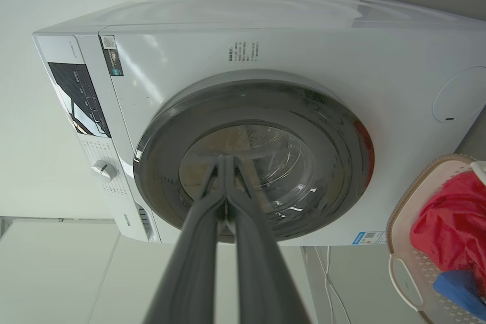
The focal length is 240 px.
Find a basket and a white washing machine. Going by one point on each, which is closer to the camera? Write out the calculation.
Basket: pixel (439, 311), depth: about 41.5 cm
White washing machine: pixel (237, 89), depth: about 34.3 cm
Comparison: 34.3 < 41.5
Closer: white washing machine
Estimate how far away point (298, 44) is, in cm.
36.2
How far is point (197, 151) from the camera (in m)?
0.488
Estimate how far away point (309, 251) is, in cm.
143.4
